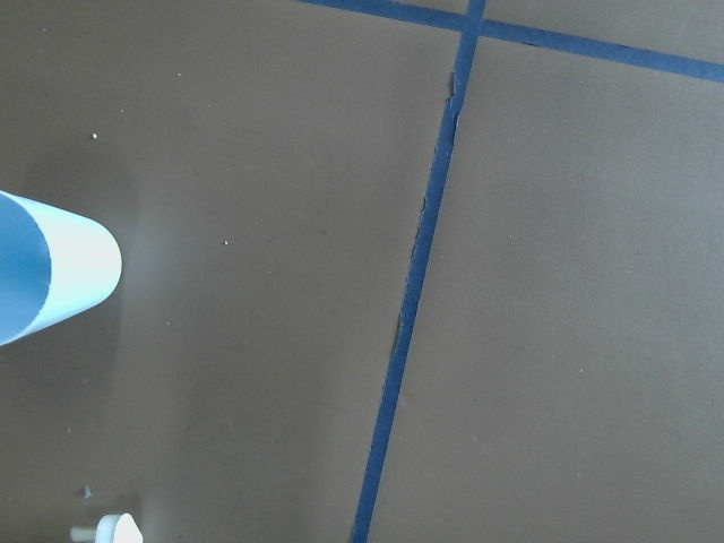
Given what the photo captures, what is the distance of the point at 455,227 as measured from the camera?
31.5 cm

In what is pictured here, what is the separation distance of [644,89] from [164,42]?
0.948 feet

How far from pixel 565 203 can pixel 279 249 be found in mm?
174

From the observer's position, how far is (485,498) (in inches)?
12.62

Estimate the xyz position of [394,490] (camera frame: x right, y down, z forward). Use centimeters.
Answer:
(1.9, 13.7, 32.4)

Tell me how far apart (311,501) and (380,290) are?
14.0 centimetres

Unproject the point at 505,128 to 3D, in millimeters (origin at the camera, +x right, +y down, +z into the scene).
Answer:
(84, -84, 311)

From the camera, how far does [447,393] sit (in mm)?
319

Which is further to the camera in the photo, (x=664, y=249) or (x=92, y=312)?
(x=92, y=312)

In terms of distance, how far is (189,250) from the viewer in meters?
0.325

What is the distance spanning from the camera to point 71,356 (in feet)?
1.091

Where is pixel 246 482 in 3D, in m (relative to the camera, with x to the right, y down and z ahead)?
(-0.074, 0.134, 0.329)

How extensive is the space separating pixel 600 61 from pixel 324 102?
16.4 centimetres

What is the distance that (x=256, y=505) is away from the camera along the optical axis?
12.96 inches

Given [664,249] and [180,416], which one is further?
[180,416]

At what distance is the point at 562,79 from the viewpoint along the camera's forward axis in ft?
1.010

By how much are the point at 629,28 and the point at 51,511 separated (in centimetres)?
46.6

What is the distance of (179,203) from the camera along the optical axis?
32.5 centimetres

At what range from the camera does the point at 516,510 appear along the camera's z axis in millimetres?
320

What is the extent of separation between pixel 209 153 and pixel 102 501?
233 mm
